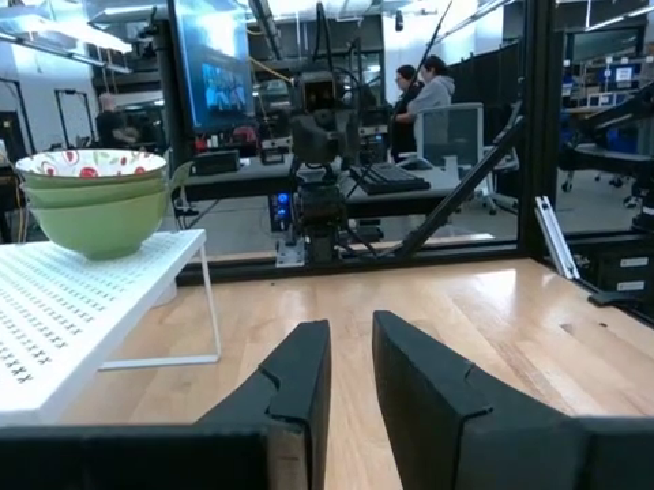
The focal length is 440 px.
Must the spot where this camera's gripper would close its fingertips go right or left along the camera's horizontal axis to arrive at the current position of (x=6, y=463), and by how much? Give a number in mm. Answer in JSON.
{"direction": "left", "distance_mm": 30}

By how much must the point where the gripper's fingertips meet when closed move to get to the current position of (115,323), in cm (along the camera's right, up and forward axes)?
(-12.4, -2.4, 13.1)

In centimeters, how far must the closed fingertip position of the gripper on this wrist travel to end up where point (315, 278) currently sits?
63.5

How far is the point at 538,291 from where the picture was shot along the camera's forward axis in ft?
2.051

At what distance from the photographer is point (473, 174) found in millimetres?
737

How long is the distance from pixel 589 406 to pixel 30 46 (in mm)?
5031

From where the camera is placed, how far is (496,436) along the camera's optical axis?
0.051 m

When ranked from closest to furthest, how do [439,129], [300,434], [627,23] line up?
[300,434] → [439,129] → [627,23]

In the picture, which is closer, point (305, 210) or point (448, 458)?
point (448, 458)

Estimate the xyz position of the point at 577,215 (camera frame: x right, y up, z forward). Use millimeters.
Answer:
(1856, 218, 3371)

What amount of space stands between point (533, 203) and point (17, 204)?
405.5 centimetres

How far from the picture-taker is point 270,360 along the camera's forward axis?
77 mm

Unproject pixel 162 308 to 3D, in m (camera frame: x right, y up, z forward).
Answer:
(-0.252, -0.097, 0.660)

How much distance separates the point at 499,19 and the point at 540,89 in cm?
412.9

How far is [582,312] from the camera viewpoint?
0.555 metres

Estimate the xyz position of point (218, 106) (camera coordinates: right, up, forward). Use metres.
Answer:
(-0.286, 0.363, 1.145)

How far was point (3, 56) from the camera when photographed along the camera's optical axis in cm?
390.3

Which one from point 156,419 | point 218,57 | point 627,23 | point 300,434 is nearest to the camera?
point 300,434

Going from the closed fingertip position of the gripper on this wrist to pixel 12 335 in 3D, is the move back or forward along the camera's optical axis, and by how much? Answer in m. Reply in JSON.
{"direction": "forward", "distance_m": 0.124}

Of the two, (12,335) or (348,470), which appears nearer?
(12,335)

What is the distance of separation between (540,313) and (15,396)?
0.550 meters

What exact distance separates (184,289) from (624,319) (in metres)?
0.624

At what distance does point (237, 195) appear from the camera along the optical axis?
115.0 centimetres

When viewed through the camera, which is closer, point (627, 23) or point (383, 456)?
point (383, 456)

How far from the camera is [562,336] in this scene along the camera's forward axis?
1.646 ft

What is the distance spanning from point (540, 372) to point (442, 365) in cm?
41.9

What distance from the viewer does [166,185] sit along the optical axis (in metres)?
0.391
